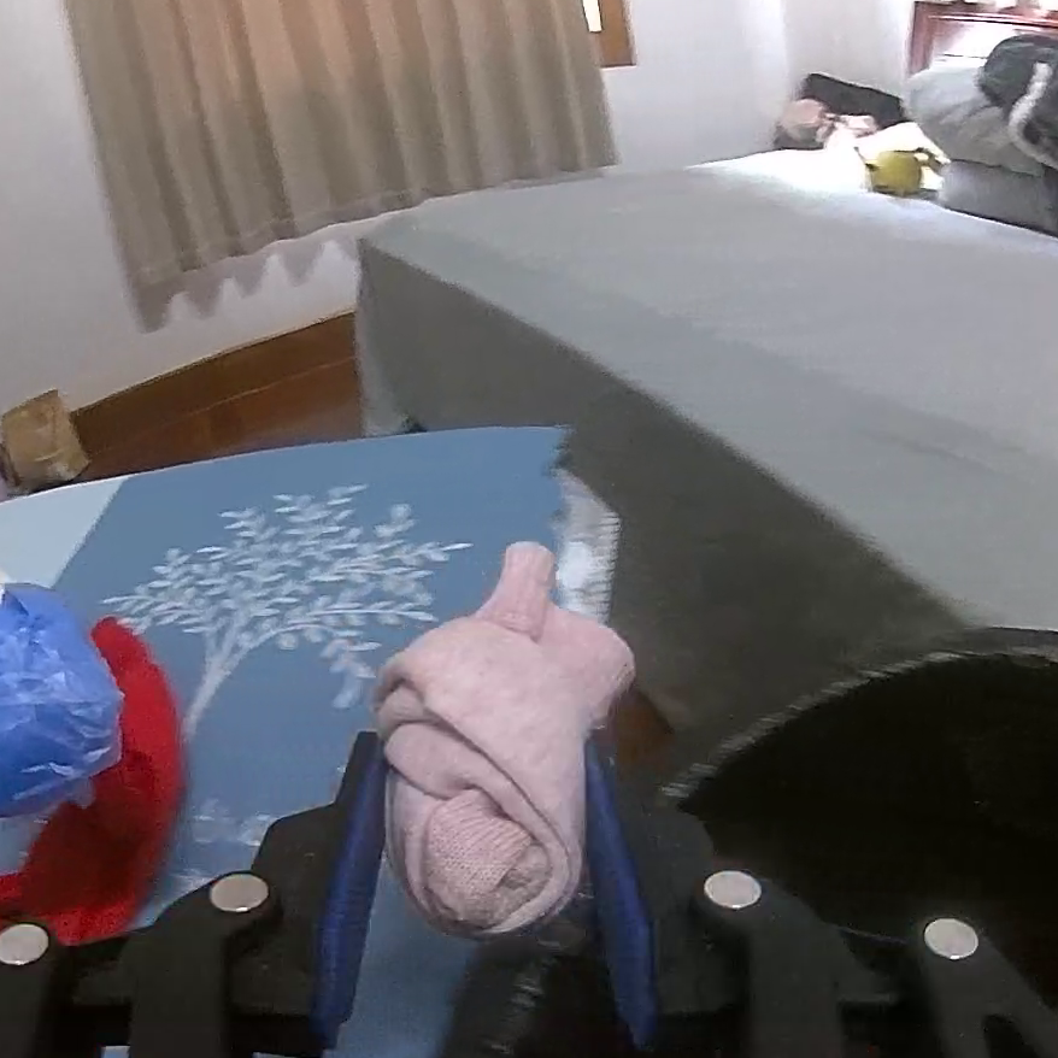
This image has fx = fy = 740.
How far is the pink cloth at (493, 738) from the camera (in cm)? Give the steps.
Actual span ~ 3.5 cm
Edge pixels: (376, 708), (583, 761)
Span in the image = sqrt((583 - 376)**2 + (761 - 708)**2) = 214 px
Distance = focal length * actual span / span in the image = 740 * 3.5 / 214 = 12.1 cm
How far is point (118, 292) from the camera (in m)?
1.90
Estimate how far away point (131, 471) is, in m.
1.97
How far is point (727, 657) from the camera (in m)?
0.65
